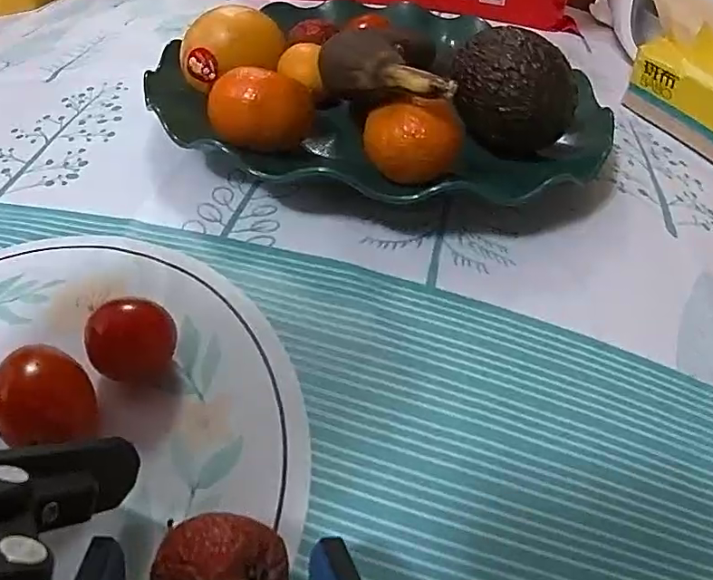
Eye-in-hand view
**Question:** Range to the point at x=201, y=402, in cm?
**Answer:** 15.6 cm.

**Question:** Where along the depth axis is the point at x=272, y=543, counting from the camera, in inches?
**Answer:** 4.3 in.

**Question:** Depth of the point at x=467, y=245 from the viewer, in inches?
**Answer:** 8.5 in.

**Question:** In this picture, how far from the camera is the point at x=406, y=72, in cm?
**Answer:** 19.5 cm.

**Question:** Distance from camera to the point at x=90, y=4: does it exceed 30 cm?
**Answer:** Yes.

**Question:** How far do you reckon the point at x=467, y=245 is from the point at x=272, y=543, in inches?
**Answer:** 5.6 in.

